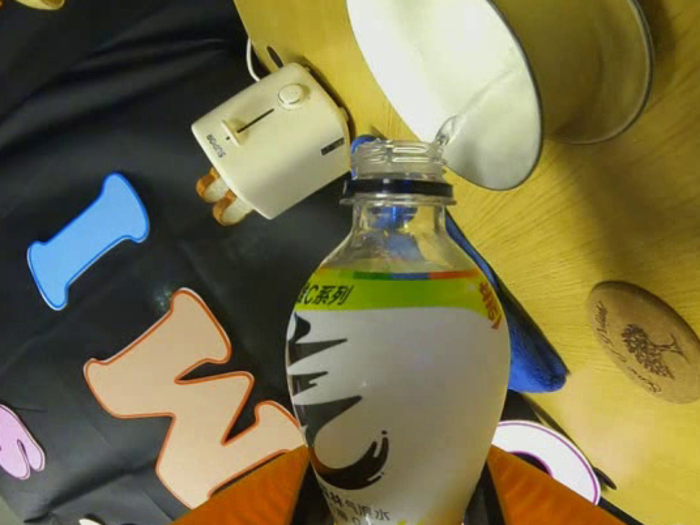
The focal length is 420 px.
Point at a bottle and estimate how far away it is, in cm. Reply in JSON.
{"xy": [395, 327], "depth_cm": 8.8}
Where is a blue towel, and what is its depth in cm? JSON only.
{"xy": [534, 359], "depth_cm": 37.9}
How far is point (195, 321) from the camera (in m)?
0.68
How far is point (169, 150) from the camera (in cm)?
63.0
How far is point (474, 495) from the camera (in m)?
0.11
